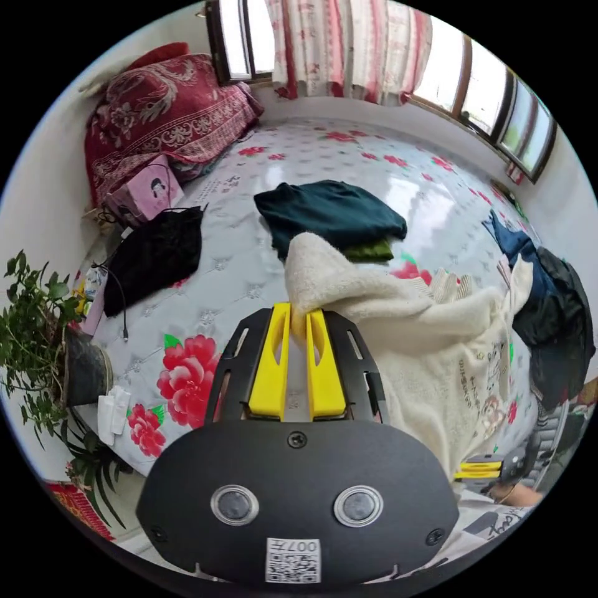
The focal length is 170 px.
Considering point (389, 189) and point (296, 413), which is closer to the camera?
point (296, 413)

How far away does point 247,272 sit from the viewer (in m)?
0.37

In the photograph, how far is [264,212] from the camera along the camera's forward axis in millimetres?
406

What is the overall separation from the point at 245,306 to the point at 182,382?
208mm

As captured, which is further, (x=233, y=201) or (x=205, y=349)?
(x=233, y=201)

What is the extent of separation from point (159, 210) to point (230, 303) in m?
0.50

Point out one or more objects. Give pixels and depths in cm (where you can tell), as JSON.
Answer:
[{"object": "dark green folded garment", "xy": [331, 212], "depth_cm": 37.9}, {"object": "red blanket", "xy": [162, 106]}, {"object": "beige sweater", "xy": [398, 336]}, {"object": "flowered bed cover", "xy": [205, 293], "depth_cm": 35.6}]

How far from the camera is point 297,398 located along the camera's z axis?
27.7 centimetres

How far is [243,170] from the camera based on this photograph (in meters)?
0.57

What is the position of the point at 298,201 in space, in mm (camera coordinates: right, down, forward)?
(-8, -268, 408)

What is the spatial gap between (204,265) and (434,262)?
1.960 ft

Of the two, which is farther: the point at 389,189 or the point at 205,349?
the point at 389,189

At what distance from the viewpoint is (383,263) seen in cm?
37.9

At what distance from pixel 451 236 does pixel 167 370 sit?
87.8 cm

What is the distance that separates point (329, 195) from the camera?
16.62 inches

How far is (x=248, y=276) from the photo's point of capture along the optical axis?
0.37 metres

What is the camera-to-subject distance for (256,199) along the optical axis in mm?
414

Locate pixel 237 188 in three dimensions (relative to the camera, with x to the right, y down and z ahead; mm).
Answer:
(-230, -412, 514)
